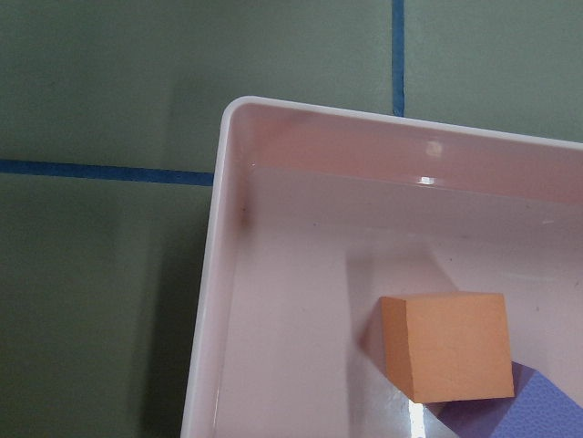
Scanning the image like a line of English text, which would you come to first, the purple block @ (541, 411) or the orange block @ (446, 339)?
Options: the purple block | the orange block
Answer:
the orange block
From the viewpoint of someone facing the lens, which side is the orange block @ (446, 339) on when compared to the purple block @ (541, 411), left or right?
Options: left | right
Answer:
right
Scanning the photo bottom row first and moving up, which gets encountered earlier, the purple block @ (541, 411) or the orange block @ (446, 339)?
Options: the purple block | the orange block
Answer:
the purple block
